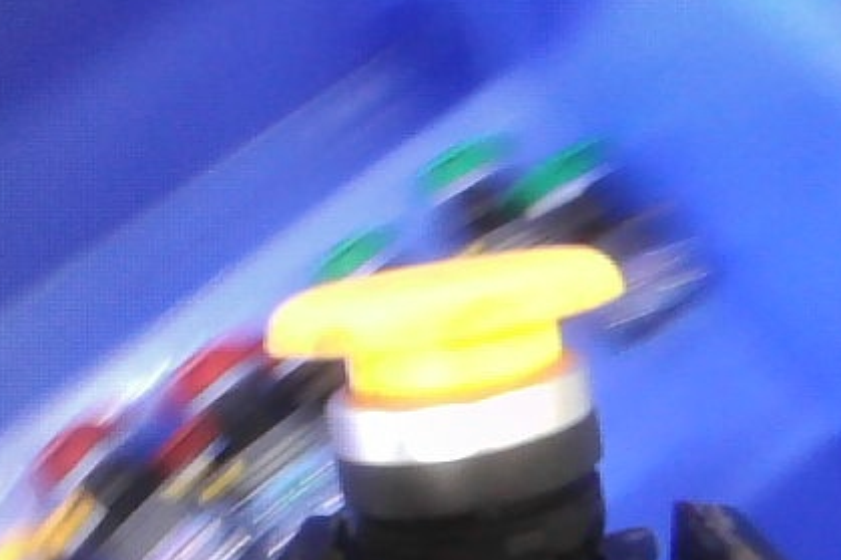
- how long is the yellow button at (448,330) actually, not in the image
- 3.1 cm.
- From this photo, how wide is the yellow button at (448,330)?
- 1.3 cm.
